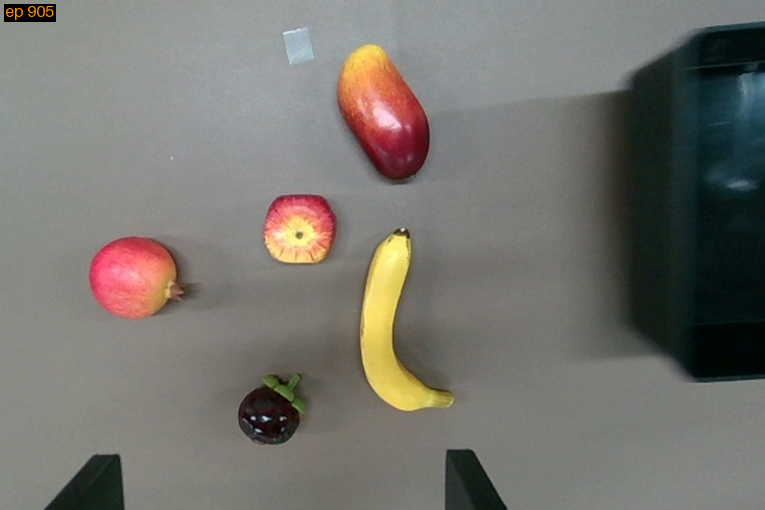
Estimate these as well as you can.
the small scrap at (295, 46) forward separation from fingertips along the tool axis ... 15 in
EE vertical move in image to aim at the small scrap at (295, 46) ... up
